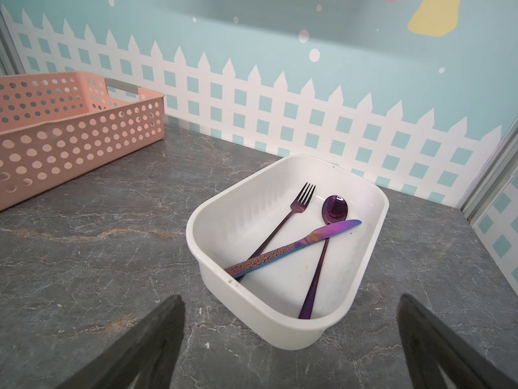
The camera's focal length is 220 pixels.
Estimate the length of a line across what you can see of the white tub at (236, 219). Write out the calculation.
Physical span: about 16.8 cm
Opposite edges: (238, 183), (353, 298)
Span in pixels = sqrt((353 - 238)^2 + (298 - 183)^2) = 163 px
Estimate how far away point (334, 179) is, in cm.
35.8
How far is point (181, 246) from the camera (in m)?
0.257
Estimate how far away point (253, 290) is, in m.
0.227
